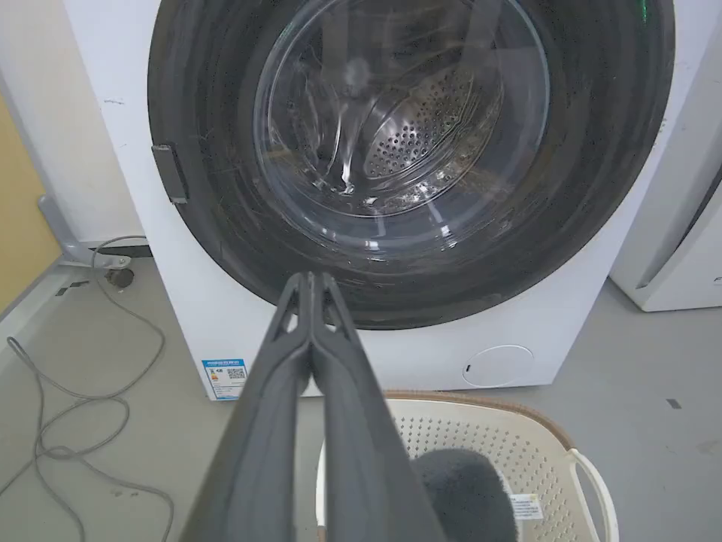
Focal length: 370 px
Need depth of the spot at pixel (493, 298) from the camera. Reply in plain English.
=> In this image, the depth of the spot at pixel (493, 298) is roughly 47.9 centimeters.
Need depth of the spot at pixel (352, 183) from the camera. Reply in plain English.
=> In this image, the depth of the spot at pixel (352, 183) is roughly 46.6 centimeters.
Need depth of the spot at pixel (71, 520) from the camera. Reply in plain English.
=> In this image, the depth of the spot at pixel (71, 520) is roughly 50.3 centimeters.
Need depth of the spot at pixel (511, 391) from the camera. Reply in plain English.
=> In this image, the depth of the spot at pixel (511, 391) is roughly 70.5 centimeters.
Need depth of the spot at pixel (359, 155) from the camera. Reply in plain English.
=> In this image, the depth of the spot at pixel (359, 155) is roughly 44.7 centimeters.
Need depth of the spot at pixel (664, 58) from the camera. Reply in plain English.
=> In this image, the depth of the spot at pixel (664, 58) is roughly 32.7 centimeters.
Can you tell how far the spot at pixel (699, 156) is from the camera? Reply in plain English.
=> The distance from the camera to the spot at pixel (699, 156) is 68.1 centimeters.
